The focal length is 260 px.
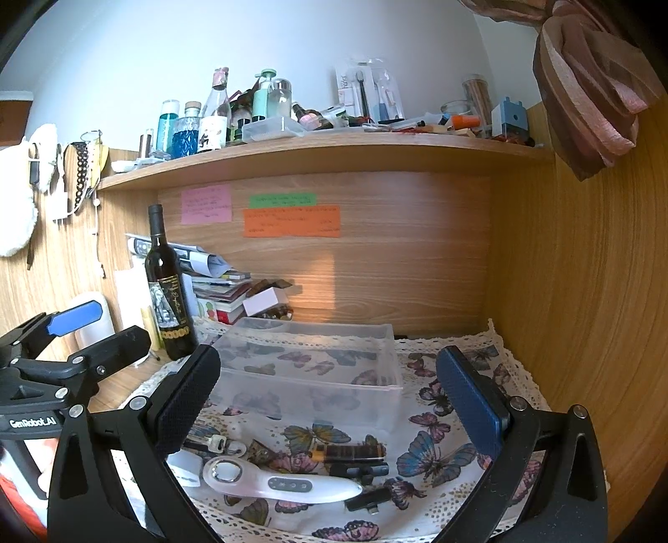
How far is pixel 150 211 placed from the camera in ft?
1.17

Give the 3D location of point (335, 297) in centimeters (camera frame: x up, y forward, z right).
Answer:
(-4.2, 53.0, 1.5)

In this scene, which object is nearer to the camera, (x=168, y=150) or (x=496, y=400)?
(x=496, y=400)

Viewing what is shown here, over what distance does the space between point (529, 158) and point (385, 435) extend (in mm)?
385

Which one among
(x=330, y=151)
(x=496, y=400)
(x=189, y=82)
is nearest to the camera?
(x=496, y=400)

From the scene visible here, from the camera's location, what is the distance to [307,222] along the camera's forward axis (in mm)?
499

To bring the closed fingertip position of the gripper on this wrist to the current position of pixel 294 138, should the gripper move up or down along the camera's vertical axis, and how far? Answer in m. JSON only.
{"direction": "up", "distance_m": 0.193}

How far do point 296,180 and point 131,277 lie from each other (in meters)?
0.39

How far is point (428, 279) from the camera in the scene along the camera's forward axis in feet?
1.60

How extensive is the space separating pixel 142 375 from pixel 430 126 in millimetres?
584

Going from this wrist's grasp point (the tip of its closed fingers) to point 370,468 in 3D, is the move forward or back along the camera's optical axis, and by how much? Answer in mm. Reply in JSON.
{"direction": "forward", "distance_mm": 73}

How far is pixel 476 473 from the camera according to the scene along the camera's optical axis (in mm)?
170

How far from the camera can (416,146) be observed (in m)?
0.25

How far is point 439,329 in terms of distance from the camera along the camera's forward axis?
510 millimetres

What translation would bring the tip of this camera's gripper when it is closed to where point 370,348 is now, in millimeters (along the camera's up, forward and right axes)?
(-93, 326, 77)

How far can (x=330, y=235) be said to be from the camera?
499 mm

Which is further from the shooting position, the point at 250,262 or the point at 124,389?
the point at 250,262

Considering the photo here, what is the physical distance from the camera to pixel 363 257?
0.50m

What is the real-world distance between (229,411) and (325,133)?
366 mm

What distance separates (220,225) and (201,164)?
246 millimetres

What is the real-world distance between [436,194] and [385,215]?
0.354ft

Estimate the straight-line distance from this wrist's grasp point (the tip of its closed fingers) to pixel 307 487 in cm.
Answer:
16.6

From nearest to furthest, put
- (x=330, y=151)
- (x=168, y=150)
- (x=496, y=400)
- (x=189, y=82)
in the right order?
1. (x=496, y=400)
2. (x=330, y=151)
3. (x=168, y=150)
4. (x=189, y=82)

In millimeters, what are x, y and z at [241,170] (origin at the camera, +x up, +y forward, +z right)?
(179, 390, -144)

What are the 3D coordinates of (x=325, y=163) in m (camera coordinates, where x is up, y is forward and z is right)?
(0.174, 0.367, -0.004)

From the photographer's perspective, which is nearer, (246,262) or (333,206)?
(333,206)

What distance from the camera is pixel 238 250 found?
0.54 metres
